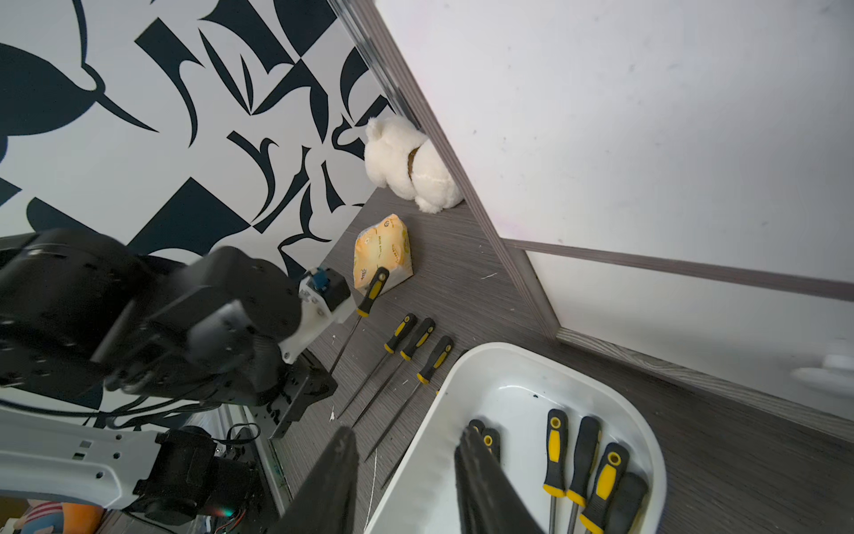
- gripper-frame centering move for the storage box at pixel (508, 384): Right: 9.8 cm / down: 14.6 cm
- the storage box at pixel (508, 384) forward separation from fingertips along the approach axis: 16.2 cm
